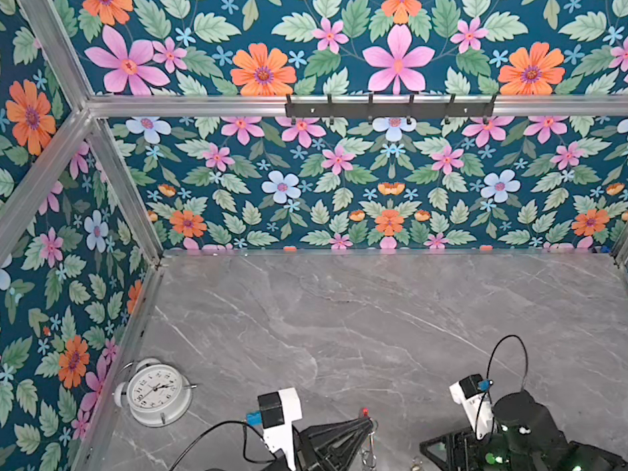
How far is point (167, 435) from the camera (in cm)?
93.2
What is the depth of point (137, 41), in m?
0.868
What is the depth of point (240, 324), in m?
1.103
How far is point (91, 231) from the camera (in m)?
1.017
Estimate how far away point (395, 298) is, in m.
1.144
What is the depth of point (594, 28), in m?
0.853
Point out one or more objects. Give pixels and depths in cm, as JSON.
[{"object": "black hook rail", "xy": [330, 109], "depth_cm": 94.0}, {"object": "white round alarm clock", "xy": [155, 392], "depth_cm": 94.5}]
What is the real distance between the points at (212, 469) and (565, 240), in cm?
103.4
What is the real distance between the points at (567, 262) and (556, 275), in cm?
6.0
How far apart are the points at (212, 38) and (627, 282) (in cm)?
108.9
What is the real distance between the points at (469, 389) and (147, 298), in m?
0.846
